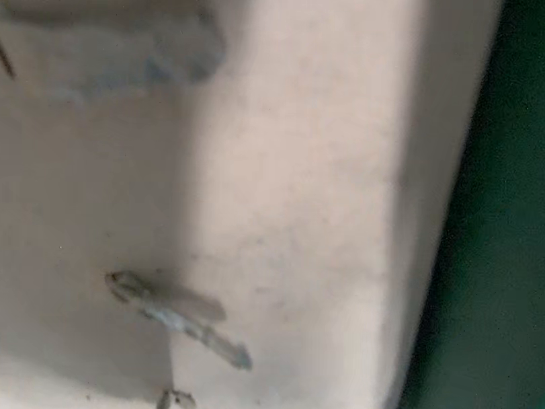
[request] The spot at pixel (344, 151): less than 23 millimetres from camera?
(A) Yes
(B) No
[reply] (B) No
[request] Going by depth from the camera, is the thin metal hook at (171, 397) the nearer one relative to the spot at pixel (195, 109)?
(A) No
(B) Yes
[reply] (A) No
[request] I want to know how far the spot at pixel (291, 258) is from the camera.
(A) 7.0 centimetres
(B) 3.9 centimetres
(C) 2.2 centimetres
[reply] (A) 7.0 centimetres
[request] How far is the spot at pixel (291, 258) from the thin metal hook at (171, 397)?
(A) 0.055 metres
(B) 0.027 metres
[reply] (A) 0.055 metres
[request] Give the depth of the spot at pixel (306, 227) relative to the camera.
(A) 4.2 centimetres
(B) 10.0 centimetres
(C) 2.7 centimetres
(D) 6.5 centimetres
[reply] (D) 6.5 centimetres
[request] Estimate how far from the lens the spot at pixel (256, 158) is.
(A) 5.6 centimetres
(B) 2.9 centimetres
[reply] (A) 5.6 centimetres
